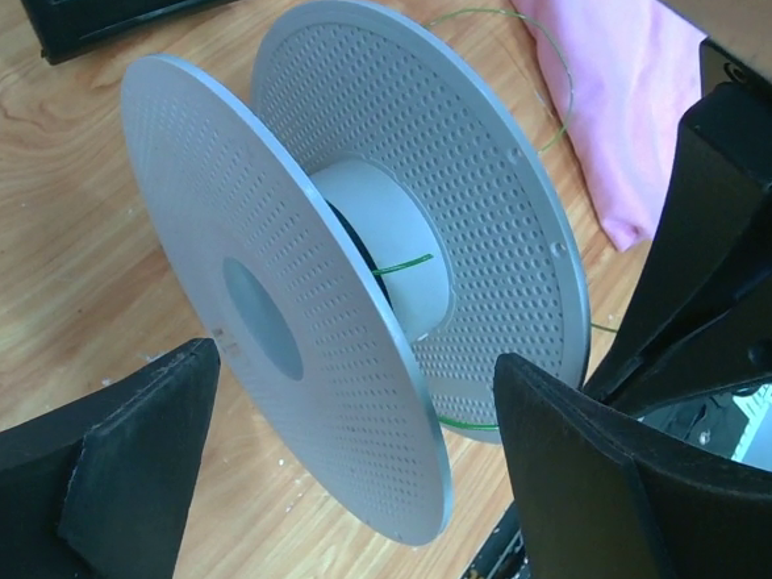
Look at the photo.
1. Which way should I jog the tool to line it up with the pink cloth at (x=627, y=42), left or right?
right
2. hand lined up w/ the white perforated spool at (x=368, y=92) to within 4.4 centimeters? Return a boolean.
true
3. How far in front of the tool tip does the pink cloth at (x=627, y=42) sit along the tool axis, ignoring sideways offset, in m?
0.347 meters
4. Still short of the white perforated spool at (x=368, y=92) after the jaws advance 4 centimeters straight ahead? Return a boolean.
true
